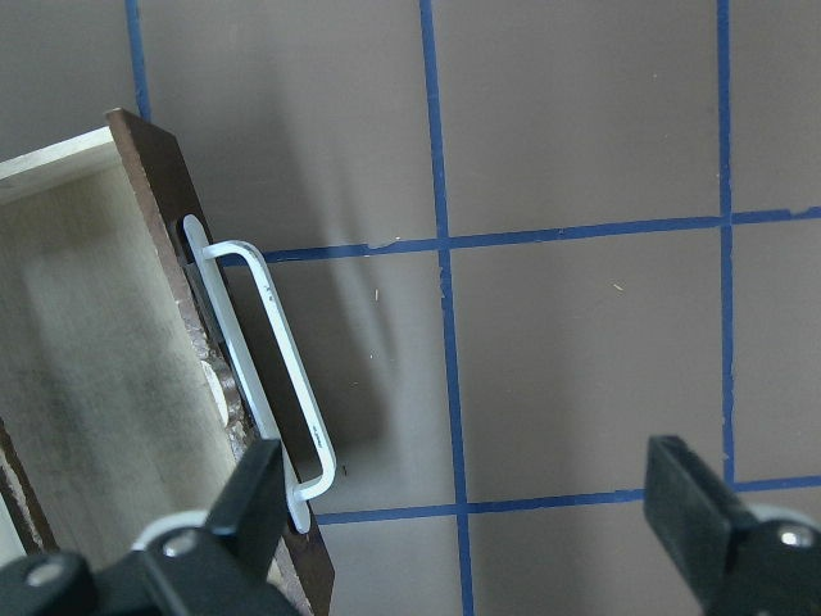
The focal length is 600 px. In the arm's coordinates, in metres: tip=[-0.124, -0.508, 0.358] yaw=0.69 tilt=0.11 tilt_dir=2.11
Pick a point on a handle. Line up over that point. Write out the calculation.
Handle: pixel (207, 253)
Where the gripper would land: (437, 311)
Gap right in the picture ≈ -0.135 m
Gap up in the picture ≈ 0.053 m
Picture right, in the arm's axes = (cos(yaw), sin(yaw)) = (cos(0.69), sin(0.69)) = (0.771, 0.637)
Picture up, in the arm's axes = (-sin(yaw), cos(yaw)) = (-0.637, 0.771)
Move = gap right × picture right + gap up × picture up = -0.135 × (0.771, 0.637) + 0.053 × (-0.637, 0.771) = (-0.138, -0.045) m
Goal = tip + move = (-0.124, -0.508) + (-0.138, -0.045) = (-0.262, -0.553) m
Length of the move = √((-0.138)² + (-0.045)²) = 0.145 m
Lined up to begin with (within 0.02 m)? 0.145 ≥ 0.02, so no
